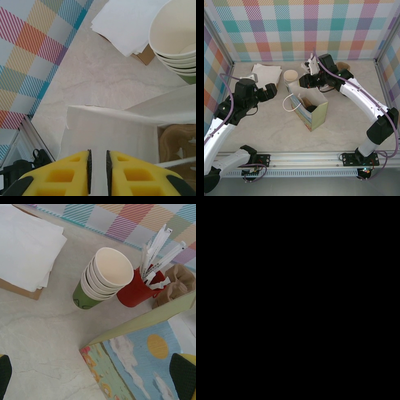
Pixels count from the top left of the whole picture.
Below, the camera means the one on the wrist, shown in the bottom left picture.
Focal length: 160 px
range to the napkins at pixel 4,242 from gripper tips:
36.4 centimetres
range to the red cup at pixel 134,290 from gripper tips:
38.8 centimetres
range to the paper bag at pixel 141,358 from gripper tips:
15.1 centimetres
